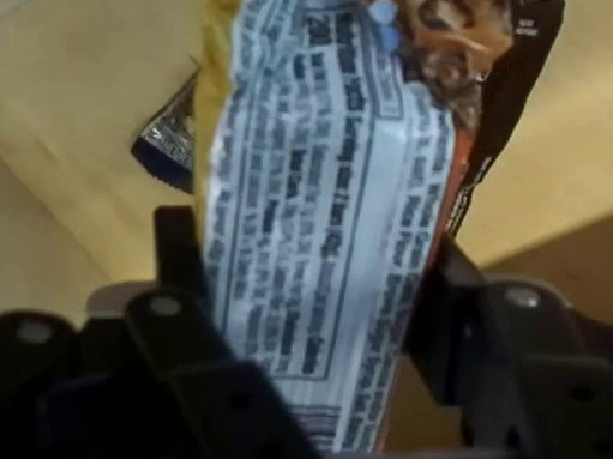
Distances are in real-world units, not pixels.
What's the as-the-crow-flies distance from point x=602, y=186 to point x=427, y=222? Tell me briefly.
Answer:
That's roughly 0.213 m.
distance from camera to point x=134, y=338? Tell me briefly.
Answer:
Point x=134, y=338 sits about 0.119 m away.
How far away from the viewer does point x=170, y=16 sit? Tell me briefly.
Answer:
It's 0.298 m away.
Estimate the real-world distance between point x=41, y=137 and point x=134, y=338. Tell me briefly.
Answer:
Somewhere around 0.227 m.
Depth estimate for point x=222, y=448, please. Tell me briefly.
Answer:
It's 0.092 m away.
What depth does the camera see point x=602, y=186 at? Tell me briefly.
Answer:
Estimated at 0.337 m.
